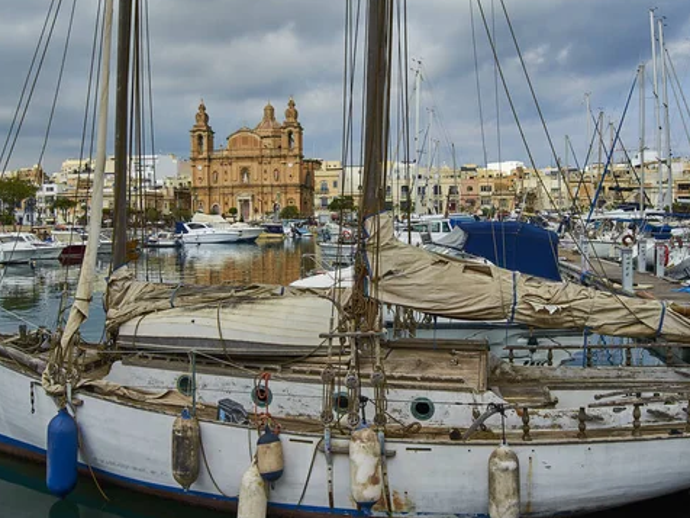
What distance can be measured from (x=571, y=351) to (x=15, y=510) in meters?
13.3

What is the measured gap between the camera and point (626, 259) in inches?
738

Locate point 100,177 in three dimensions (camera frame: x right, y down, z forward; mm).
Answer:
(-3409, -1134, 8839)

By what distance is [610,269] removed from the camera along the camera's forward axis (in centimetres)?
2761

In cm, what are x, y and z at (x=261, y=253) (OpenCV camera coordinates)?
(-864, -60, 6544)

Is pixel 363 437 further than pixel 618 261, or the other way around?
pixel 618 261

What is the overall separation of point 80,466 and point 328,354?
4.15m

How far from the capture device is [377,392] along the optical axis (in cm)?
796

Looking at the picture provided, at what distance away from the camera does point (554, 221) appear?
41.1 m

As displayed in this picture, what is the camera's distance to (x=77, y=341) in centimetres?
1016

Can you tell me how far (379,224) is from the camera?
351 inches

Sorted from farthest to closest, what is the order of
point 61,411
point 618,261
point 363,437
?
point 618,261
point 61,411
point 363,437

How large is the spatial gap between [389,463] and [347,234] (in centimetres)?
4101

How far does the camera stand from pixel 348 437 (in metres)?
7.77

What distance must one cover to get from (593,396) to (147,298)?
6.99 metres

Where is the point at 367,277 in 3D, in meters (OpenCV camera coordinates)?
(0.33, 0.27, 9.03)

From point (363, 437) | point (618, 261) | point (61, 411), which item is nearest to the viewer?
point (363, 437)

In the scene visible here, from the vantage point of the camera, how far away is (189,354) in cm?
907

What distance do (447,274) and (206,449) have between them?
4003 mm

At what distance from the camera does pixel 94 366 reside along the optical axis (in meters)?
10.6

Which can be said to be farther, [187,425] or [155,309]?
[155,309]

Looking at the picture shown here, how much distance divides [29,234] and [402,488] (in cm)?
6263

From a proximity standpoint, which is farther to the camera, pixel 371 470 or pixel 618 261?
pixel 618 261
